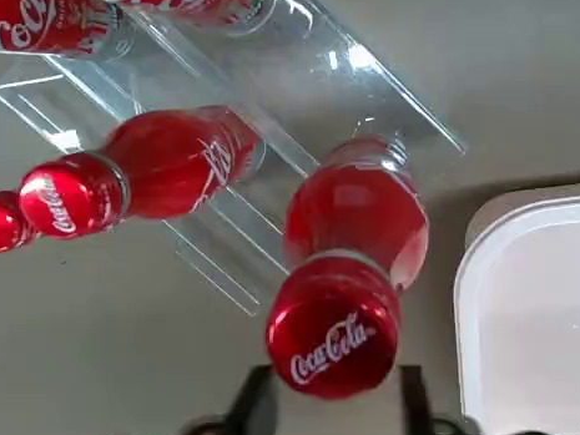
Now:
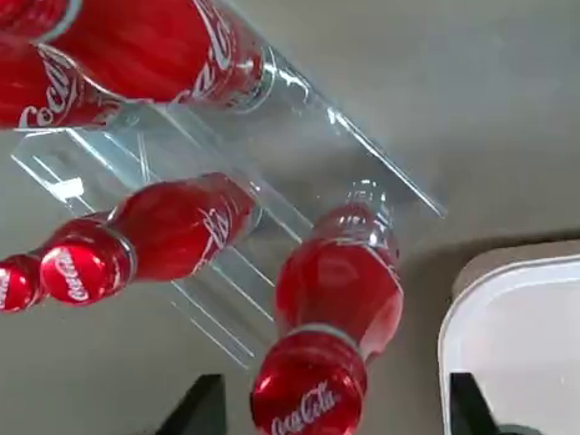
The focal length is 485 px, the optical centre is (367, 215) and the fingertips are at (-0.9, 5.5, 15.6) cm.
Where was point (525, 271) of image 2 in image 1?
[547, 210]
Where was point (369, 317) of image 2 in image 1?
[398, 243]
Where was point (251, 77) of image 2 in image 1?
out of view
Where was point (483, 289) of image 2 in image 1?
[503, 229]
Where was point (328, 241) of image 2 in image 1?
[344, 165]
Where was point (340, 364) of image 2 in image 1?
[371, 292]
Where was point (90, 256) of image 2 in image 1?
[75, 182]
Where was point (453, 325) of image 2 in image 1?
[472, 266]
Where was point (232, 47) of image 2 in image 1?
out of view
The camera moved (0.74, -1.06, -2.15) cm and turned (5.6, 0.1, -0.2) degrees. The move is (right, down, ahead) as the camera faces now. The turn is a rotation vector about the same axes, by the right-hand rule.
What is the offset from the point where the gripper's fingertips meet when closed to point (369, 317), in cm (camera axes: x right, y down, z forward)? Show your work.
Match in image 1: (398, 243)
Lens distortion: small
Corrected for the turn = (398, 243) rotated by (-5.6, -0.1, 0.2) degrees = (397, 291)
Disparity in x = 397 - 369 = 28 px
Pixels from centre = 397 - 367 = 30 px
Depth = (focal length * move right - pixels from centre * move ahead) / disparity = (485 * 0.74 - 30 * (-2.15)) / 28 = (358.9 - (-64.5)) / 28 = 423.4 / 28 = 15.1 cm
Right of the camera = (x - centre x) * depth / focal length = (369 - 367) * 15.1 / 485 = 0.1 cm
Down from the camera = (y - centre y) * depth / focal length = (317 - 215) * 15.1 / 485 = 3.2 cm
Offset = (right, down, depth) - fingertips = (0.1, 3.2, 15.1) - (-0.9, 5.5, 15.6) = (1.0, -2.3, -0.5) cm
Between the fingers? no
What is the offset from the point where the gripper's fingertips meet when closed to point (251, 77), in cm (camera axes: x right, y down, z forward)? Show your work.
Match in image 1: out of view, so can't triangulate
Estimated depth ~ 24.5 cm
Right of the camera = (x - centre x) * depth / focal length = (251 - 367) * 24.5 / 485 = -5.9 cm
Down from the camera = (y - centre y) * depth / focal length = (77 - 215) * 24.5 / 485 = -7.0 cm
Offset = (right, down, depth) - fingertips = (-5.9, -7.0, 24.5) - (-0.9, 5.5, 15.6) = (-5.0, -12.5, 8.9) cm
Between the fingers? no
